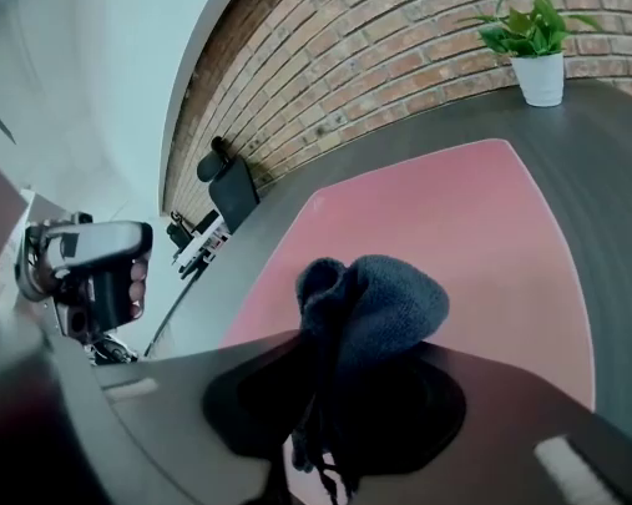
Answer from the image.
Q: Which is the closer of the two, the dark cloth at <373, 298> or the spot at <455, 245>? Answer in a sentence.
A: Of the dark cloth at <373, 298> and the spot at <455, 245>, nearest the camera position is the dark cloth at <373, 298>.
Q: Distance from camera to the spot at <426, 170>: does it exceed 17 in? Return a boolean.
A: false
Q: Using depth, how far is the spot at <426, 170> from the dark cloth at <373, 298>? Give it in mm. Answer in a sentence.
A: The spot at <426, 170> and the dark cloth at <373, 298> sit about 259 mm from each other.
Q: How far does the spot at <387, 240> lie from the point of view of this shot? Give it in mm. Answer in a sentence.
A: The distance from the camera to the spot at <387, 240> is 210 mm.
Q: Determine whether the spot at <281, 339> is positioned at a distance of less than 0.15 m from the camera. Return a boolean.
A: true
